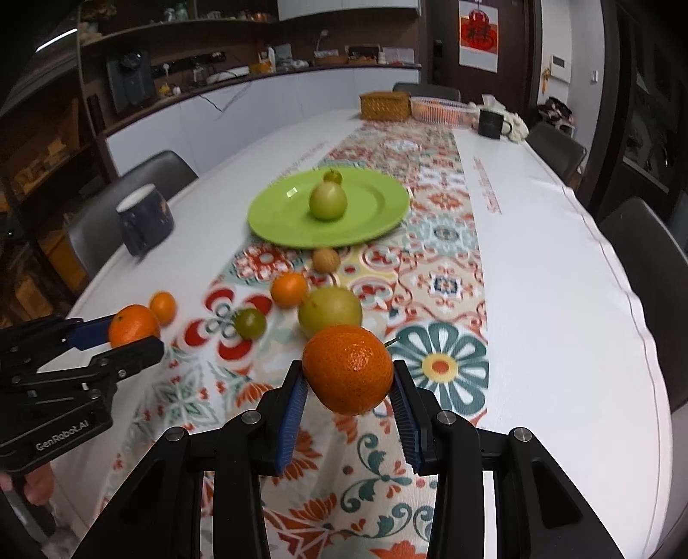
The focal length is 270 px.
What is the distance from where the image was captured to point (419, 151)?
0.525 metres

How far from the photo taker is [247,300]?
0.254 meters

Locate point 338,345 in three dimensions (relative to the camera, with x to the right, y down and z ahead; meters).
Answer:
(-0.004, 0.019, 0.100)

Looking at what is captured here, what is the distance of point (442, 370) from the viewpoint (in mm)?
193

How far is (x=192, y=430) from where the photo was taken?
0.543ft

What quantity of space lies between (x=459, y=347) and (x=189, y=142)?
127.8 cm

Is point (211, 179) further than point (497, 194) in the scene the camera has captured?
Yes

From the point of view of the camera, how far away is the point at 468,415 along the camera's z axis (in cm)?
16.7

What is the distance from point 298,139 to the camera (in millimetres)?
642

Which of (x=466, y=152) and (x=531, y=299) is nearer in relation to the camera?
(x=531, y=299)

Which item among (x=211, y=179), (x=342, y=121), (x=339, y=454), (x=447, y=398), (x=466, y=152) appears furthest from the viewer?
(x=342, y=121)

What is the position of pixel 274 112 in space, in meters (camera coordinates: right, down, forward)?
(-0.469, -1.177, 1.357)

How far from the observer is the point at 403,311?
0.767 feet

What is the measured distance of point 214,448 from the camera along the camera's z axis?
0.063 metres

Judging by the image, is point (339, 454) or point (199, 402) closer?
point (339, 454)

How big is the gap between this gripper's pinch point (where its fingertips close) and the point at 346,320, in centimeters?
5.9

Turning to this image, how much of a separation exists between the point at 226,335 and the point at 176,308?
77 mm

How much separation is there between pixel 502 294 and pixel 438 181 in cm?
26.2

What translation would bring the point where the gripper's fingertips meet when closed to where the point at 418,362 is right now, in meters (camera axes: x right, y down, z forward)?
(0.054, 0.016, 0.071)

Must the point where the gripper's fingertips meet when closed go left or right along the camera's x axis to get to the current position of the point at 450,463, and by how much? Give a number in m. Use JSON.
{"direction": "right", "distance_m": 0.025}

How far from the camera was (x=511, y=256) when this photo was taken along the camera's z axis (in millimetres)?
279

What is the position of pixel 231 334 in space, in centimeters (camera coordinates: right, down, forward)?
(-10.8, 3.5, 22.7)

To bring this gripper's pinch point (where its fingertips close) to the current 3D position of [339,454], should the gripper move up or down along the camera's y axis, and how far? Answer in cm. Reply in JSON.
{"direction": "down", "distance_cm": 7.1}

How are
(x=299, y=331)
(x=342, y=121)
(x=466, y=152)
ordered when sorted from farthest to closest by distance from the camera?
(x=342, y=121), (x=466, y=152), (x=299, y=331)

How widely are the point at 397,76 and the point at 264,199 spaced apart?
1.756 meters

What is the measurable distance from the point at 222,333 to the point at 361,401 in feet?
0.595

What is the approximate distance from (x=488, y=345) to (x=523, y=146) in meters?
0.856
